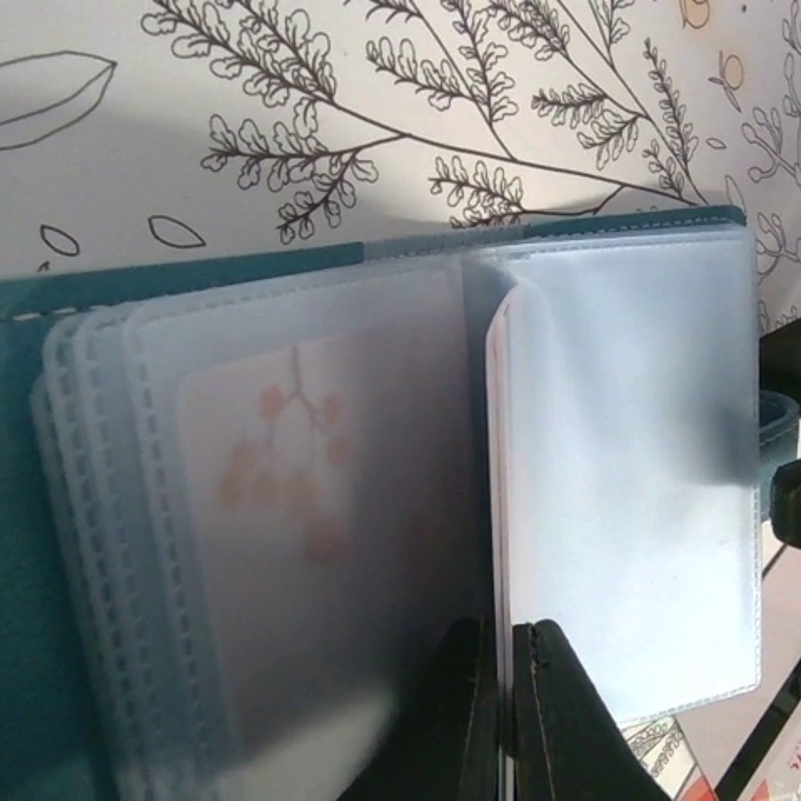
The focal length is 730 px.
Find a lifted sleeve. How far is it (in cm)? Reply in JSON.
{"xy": [618, 468], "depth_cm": 12.9}
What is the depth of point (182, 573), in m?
0.092
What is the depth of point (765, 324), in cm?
17.3
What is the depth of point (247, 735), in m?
0.101
